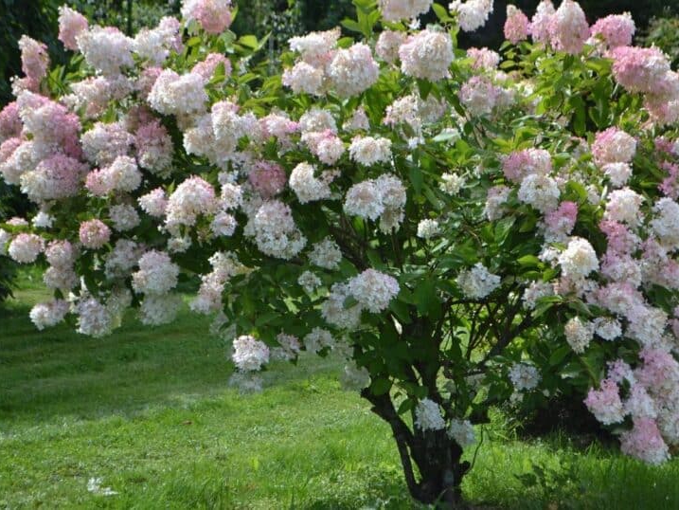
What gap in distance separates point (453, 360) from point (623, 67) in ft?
3.99

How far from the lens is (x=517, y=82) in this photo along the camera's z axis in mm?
4154

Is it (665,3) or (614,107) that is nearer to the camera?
(614,107)

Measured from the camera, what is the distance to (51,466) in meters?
5.02

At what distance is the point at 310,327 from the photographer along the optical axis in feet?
10.8

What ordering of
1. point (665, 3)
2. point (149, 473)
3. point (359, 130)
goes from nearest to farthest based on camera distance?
1. point (359, 130)
2. point (149, 473)
3. point (665, 3)

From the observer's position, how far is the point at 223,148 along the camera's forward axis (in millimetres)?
3188

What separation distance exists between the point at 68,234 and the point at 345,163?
99 cm

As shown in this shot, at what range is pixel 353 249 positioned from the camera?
3639mm

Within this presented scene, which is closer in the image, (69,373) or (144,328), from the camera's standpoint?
(69,373)

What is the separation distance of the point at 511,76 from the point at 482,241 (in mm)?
1061

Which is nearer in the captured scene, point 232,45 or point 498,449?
point 232,45

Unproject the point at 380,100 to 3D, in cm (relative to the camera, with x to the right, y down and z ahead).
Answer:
(15, -56, 357)

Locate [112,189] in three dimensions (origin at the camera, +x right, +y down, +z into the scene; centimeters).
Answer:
(-74, -21, 326)

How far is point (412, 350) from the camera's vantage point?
3.47m

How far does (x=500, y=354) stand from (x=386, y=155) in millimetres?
974

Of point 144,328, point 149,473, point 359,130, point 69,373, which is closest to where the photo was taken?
point 359,130

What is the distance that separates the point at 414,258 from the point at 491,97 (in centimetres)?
65

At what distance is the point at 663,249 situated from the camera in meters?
3.13

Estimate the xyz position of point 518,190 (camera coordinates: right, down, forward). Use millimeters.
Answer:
(585, -212, 3204)

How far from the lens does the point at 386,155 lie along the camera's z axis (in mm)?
3086

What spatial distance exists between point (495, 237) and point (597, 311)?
0.43 metres

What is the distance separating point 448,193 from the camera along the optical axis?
3463 millimetres
